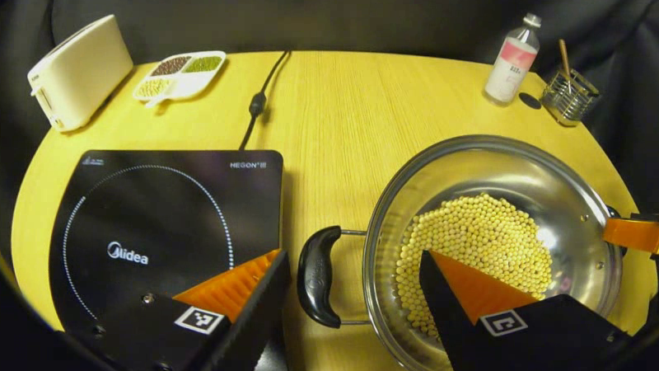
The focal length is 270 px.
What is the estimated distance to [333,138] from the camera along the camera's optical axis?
11.76 inches

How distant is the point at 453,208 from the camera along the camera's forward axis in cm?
21.6

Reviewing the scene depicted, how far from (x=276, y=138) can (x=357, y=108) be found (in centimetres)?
11.7

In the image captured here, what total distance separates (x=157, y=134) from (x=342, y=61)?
12.45 inches

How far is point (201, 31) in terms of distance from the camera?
1.147 feet

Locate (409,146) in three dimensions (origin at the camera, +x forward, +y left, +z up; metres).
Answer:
(0.295, -0.094, 0.051)

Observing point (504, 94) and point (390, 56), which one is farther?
point (390, 56)

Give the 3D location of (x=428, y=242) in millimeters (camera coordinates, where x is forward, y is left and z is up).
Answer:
(202, -80, -56)

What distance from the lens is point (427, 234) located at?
20.6 cm

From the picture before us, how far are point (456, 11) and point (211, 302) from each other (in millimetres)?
530

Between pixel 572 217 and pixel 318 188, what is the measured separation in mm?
256

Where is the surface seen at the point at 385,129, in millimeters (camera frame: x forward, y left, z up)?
(309, -69, 77)

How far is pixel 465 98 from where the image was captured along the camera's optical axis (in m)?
0.35

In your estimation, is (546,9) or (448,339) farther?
(546,9)

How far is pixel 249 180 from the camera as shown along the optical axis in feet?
0.69

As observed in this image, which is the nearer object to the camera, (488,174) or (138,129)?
(488,174)

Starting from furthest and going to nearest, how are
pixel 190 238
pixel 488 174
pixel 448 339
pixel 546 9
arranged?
pixel 546 9
pixel 488 174
pixel 190 238
pixel 448 339

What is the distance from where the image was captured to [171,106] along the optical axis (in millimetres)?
320

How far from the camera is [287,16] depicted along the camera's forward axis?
13.57 inches

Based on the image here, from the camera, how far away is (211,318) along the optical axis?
7.8 cm

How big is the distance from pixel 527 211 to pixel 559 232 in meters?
0.05

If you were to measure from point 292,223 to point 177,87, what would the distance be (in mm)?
286

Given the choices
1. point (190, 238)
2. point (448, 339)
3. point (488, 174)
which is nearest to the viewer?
point (448, 339)
